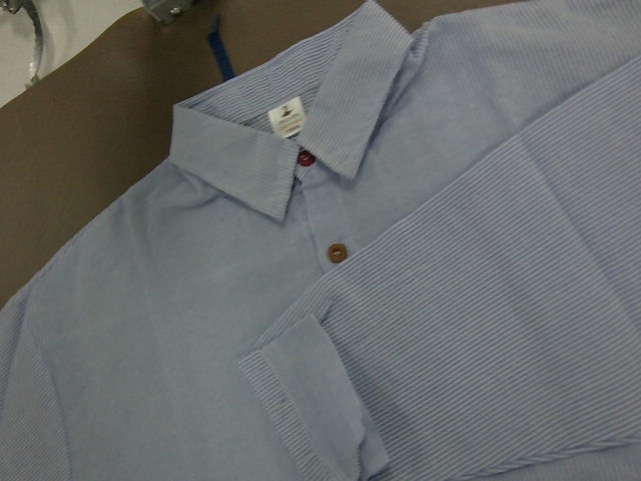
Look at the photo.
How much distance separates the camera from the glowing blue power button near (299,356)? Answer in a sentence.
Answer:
There isn't a glowing blue power button in this view.
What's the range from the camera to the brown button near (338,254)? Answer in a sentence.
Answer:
The scene depth at the brown button near (338,254) is 308mm.
